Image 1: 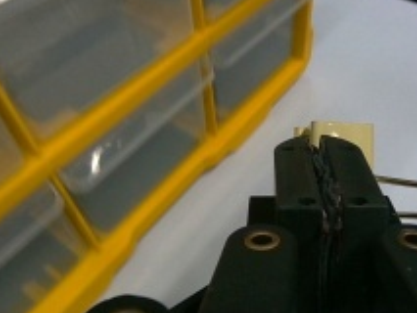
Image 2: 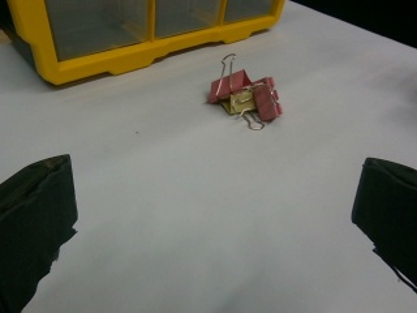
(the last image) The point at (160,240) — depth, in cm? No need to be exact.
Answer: Its depth is about 19 centimeters.
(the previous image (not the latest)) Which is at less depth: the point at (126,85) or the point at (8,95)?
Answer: That's the point at (8,95).
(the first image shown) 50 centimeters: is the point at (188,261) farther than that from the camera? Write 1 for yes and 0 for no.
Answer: 0
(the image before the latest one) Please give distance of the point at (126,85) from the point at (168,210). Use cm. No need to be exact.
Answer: approx 12 centimeters
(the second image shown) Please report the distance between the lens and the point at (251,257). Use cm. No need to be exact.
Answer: I'd say 20 centimeters.
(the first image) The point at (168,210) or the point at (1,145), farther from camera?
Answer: That's the point at (168,210).
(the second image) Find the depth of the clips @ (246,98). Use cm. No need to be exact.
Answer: I'd say 30 centimeters.
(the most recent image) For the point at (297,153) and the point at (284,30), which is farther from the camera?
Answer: Probably the point at (284,30).
